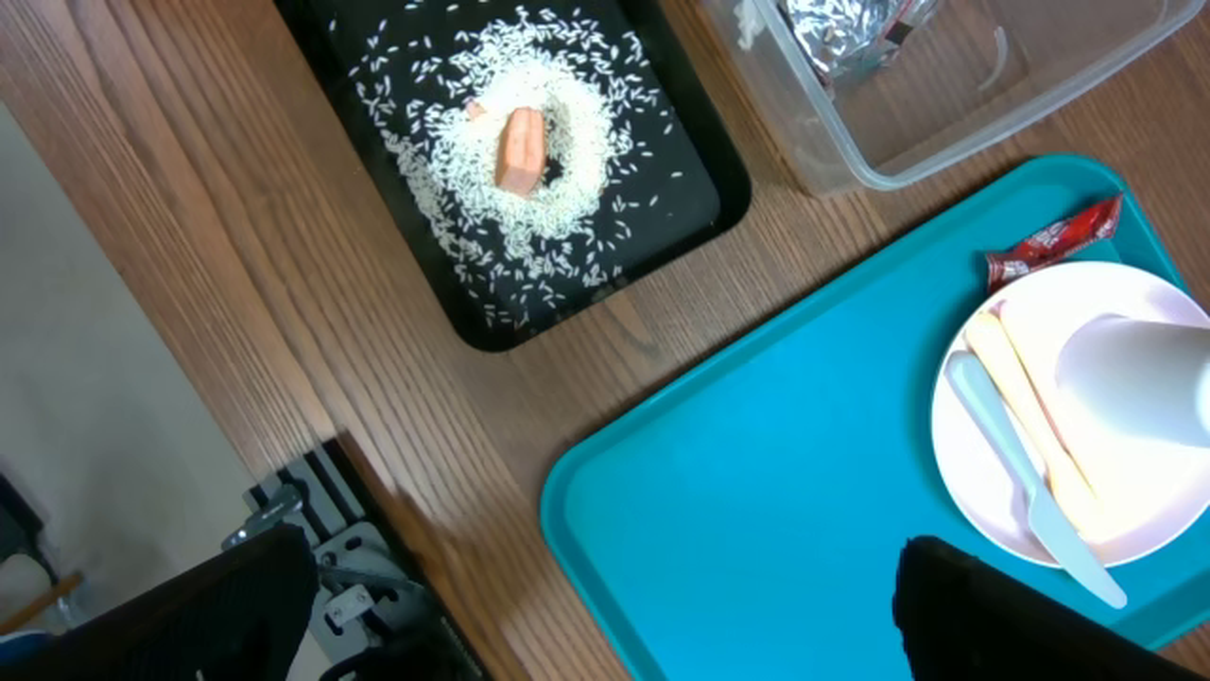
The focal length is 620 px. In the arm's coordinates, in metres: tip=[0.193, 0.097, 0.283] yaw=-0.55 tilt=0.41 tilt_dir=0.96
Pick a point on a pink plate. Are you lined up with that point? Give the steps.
Pink plate: at (1148, 473)
Going straight down, the gripper lands at: (593, 376)
Gap right in the picture ≈ 0.346 m
Gap up in the picture ≈ -0.055 m
Picture right, in the arm's axes = (cos(yaw), sin(yaw)) = (cos(-0.55), sin(-0.55)) = (0.853, -0.523)
Picture up, in the arm's axes = (-sin(yaw), cos(yaw)) = (0.523, 0.853)
Move = gap right × picture right + gap up × picture up = 0.346 × (0.853, -0.523) + (-0.055) × (0.523, 0.853) = (0.266, -0.228) m
Target = tip + move = (0.193, 0.097) + (0.266, -0.228) = (0.459, -0.131) m
Length of the move = √(0.266² + (-0.228)²) = 0.350 m
Lined up (within 0.02 m)? 0.350 ≥ 0.02, so no
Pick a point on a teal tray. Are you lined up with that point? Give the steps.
Teal tray: at (738, 507)
Going straight down, the gripper lands at: (593, 376)
Gap right in the picture ≈ 0.092 m
Gap up in the picture ≈ -0.082 m
Picture right, in the arm's axes = (cos(yaw), sin(yaw)) = (cos(-0.55), sin(-0.55)) = (0.853, -0.523)
Picture up, in the arm's axes = (-sin(yaw), cos(yaw)) = (0.523, 0.853)
Move = gap right × picture right + gap up × picture up = 0.092 × (0.853, -0.523) + (-0.082) × (0.523, 0.853) = (0.036, -0.118) m
Target = tip + move = (0.193, 0.097) + (0.036, -0.118) = (0.229, -0.021) m
Length of the move = √(0.036² + (-0.118)²) = 0.123 m
Lined up (within 0.02 m)? 0.123 ≥ 0.02, so no
